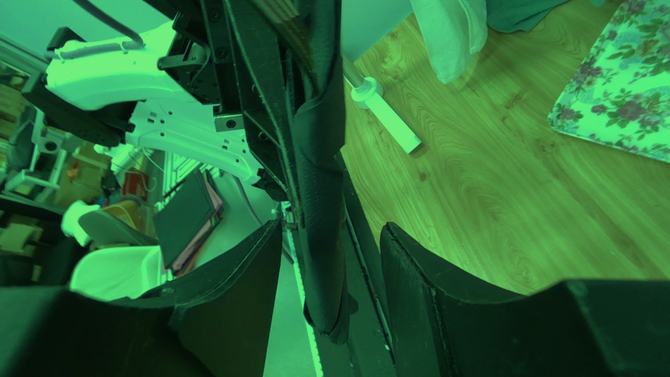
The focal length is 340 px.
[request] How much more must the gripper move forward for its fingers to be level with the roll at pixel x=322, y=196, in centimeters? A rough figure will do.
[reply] 1 cm
